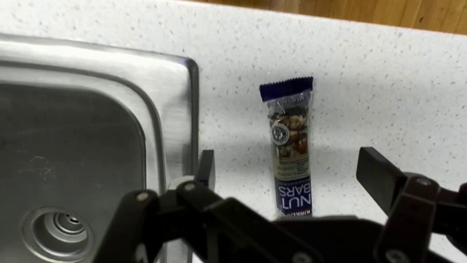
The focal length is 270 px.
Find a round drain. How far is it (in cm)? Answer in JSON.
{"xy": [57, 231], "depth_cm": 46.9}
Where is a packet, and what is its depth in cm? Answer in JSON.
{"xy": [286, 95], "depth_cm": 23.4}
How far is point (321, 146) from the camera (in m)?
0.260
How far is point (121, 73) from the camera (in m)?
0.223
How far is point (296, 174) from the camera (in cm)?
24.8
